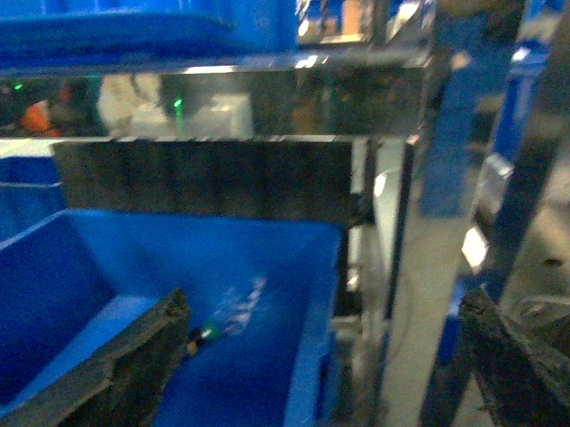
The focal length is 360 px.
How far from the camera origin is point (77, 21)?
7.81 inches

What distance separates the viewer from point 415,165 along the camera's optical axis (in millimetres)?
197

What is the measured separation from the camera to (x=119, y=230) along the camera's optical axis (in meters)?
0.58

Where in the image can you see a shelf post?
(397, 245)

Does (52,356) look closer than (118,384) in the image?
No

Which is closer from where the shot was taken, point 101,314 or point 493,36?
point 493,36

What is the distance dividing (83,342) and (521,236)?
597 millimetres

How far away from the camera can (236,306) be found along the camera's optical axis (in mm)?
596

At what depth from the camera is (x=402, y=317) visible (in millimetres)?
259

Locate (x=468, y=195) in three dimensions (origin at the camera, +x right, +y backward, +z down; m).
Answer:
(0.101, -0.201, -0.015)

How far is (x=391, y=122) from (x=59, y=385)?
168 millimetres

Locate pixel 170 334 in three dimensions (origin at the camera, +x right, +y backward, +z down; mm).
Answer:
(-29, -89, 28)

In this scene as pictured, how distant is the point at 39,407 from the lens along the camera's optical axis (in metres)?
0.06

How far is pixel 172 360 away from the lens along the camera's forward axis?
0.09 m

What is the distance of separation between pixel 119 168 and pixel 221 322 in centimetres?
29.0

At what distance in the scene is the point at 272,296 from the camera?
57.3 centimetres

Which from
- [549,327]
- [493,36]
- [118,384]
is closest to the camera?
[118,384]

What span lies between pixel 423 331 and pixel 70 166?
0.58 meters
